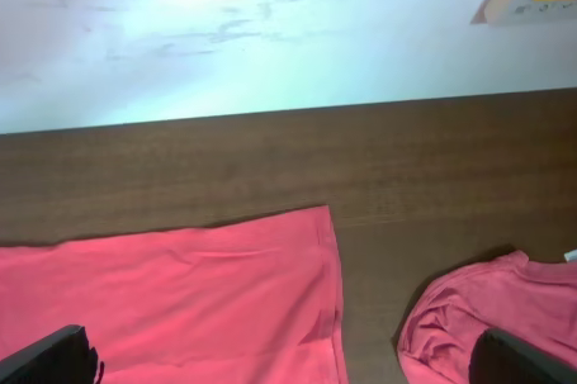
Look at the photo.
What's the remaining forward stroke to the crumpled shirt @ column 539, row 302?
26.3 cm

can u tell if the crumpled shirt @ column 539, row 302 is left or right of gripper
right

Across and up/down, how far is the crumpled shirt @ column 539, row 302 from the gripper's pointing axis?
right by 26.0 cm, down by 19.7 cm

